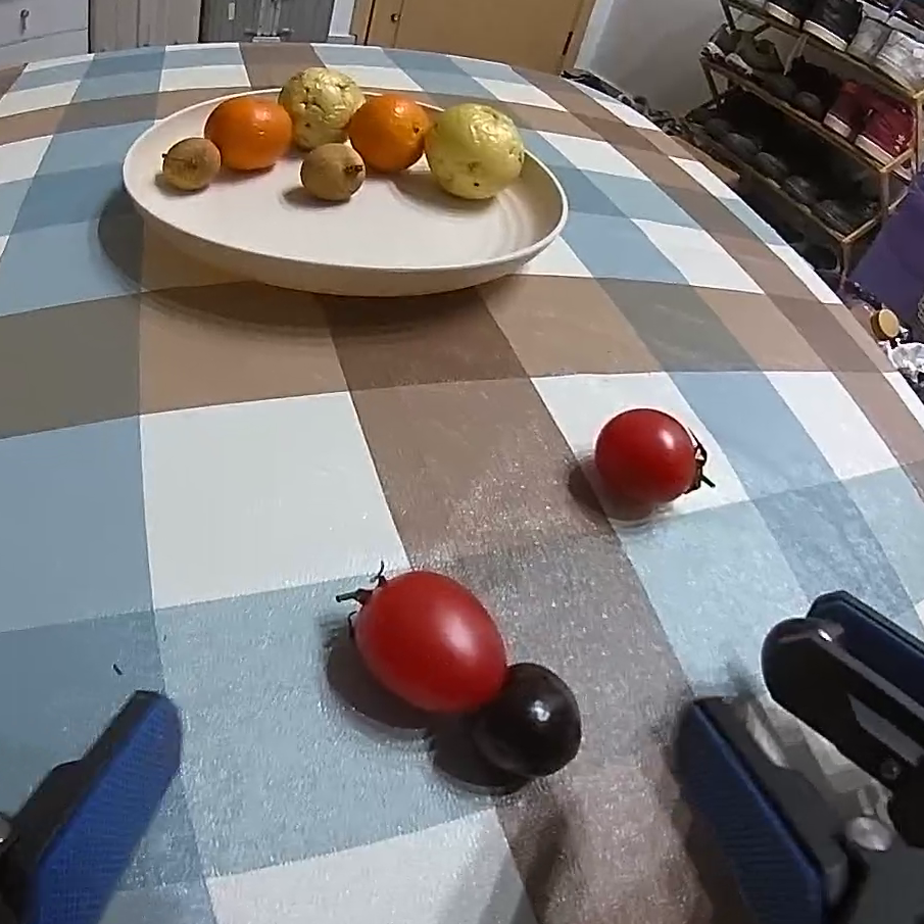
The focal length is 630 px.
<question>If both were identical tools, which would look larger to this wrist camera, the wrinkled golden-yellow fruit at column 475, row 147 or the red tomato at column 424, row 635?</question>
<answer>the red tomato</answer>
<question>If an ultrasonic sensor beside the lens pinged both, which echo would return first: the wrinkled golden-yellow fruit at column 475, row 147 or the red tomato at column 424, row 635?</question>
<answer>the red tomato</answer>
